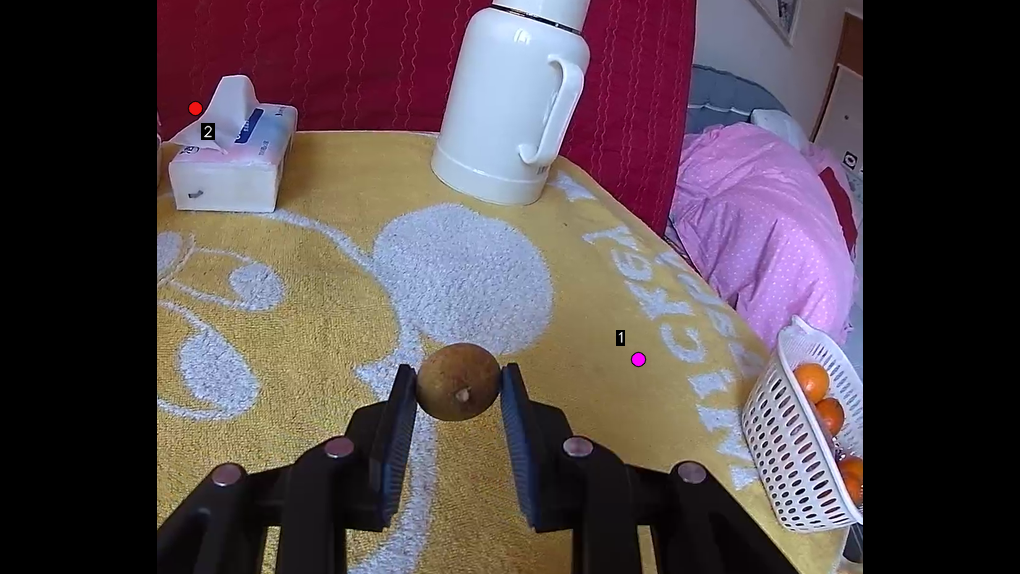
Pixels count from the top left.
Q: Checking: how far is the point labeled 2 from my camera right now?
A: Around 0.444 m
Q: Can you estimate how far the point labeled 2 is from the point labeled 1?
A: Around 0.759 m
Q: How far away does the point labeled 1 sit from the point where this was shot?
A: Around 0.264 m
